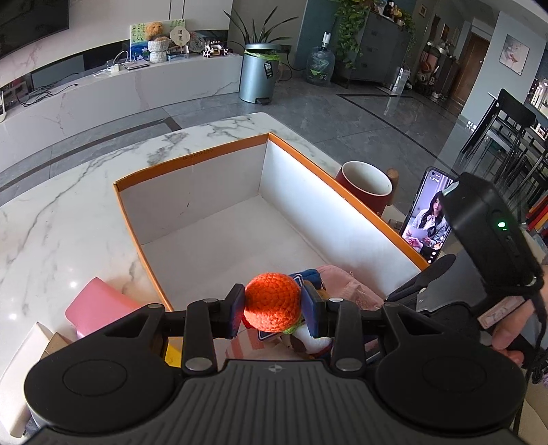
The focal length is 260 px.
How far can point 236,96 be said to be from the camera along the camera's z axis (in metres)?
1.702

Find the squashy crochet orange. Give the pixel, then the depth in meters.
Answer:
[272, 301], 0.139 meters

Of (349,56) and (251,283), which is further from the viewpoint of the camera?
(349,56)

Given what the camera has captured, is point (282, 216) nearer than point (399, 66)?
Yes

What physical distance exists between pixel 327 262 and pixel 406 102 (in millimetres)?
3314

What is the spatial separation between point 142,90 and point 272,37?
1219 millimetres

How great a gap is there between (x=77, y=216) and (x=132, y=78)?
4.399 ft

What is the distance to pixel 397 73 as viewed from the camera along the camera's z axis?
8.981 ft

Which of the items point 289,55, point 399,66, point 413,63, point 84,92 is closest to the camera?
point 84,92

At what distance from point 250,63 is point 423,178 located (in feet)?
5.203

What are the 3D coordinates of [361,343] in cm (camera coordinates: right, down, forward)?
(2.6, 3.5, 6.9)

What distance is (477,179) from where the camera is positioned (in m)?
0.098

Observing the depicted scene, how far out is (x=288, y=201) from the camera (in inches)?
14.20

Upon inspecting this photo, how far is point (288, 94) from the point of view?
1.867m

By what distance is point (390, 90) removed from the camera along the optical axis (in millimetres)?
2901

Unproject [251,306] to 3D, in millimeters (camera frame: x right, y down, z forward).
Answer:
(-13, 44, 141)

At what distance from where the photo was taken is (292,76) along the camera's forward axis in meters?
2.232

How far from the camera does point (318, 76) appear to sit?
2.154 meters
